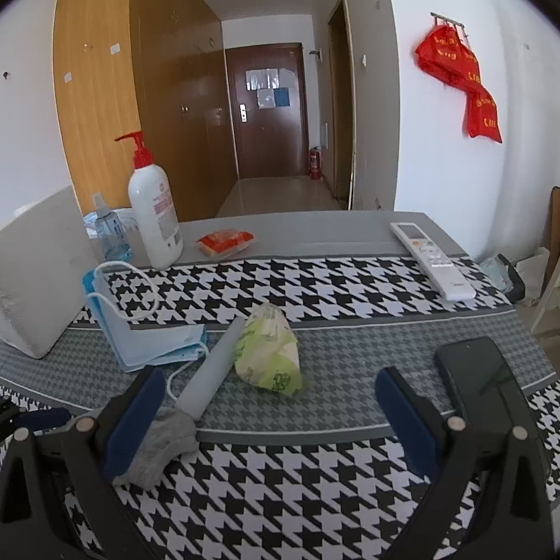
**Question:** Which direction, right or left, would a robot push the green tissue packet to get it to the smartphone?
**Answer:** right

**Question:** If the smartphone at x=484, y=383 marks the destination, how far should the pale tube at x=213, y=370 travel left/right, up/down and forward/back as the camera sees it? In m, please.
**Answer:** right 0.227, down 0.013 and back 0.048

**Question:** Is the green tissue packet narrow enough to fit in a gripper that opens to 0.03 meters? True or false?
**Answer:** False

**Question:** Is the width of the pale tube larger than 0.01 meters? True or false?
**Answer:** True

